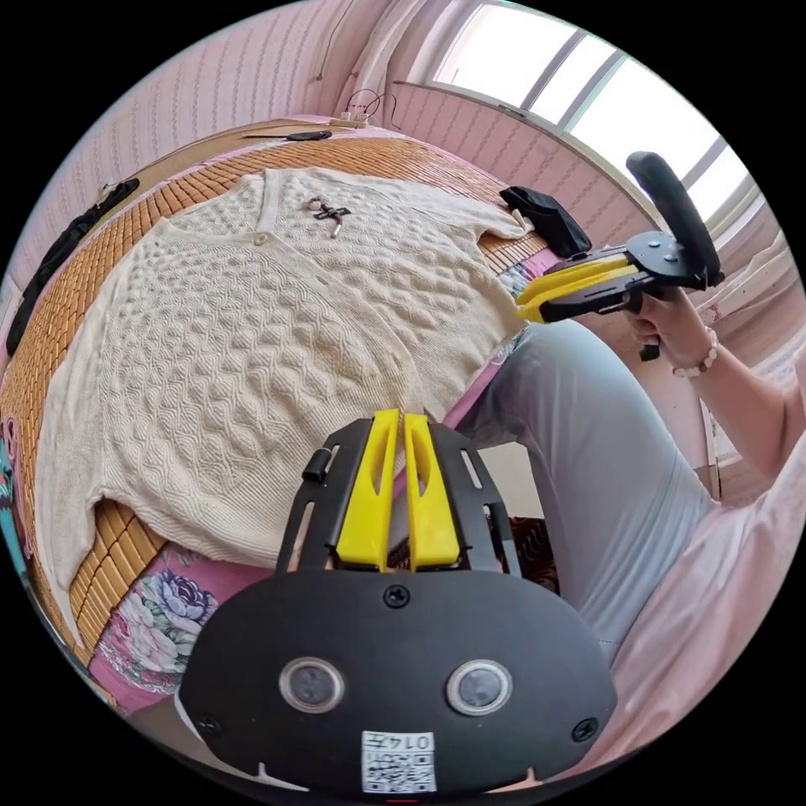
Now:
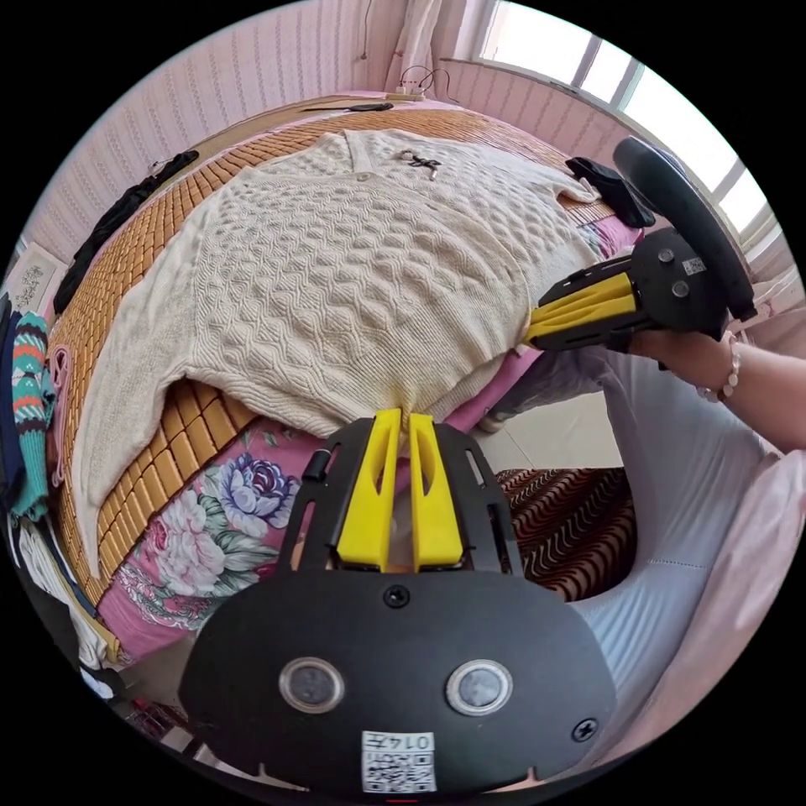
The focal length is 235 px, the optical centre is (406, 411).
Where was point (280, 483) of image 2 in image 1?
[199, 596]
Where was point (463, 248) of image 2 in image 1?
[342, 342]
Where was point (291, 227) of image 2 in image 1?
[178, 317]
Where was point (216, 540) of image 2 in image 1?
[165, 633]
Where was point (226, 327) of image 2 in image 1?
[123, 447]
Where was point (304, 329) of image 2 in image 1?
[184, 457]
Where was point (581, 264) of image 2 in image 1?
[498, 315]
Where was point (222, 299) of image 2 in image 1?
[120, 410]
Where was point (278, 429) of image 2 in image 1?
[186, 551]
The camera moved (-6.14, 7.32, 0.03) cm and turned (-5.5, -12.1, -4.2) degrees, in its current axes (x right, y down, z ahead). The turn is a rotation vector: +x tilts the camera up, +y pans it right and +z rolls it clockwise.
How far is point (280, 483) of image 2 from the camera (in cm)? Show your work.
In image 1: (199, 596)
Lens distortion: too large to triangulate
Depth ≈ 15.7 cm
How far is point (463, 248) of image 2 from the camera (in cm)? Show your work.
In image 1: (342, 342)
Lens distortion: too large to triangulate
Depth ≈ 19.2 cm
